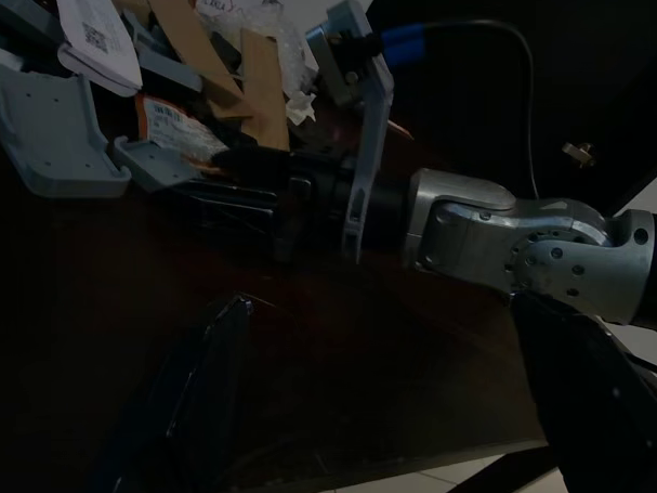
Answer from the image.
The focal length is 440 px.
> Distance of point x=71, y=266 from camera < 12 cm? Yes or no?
No.
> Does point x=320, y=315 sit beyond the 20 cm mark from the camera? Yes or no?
Yes.
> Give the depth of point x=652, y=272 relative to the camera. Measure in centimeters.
20.8
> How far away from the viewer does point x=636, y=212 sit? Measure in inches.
8.9
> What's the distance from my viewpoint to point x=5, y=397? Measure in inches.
5.2
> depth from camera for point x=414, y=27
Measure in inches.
8.1
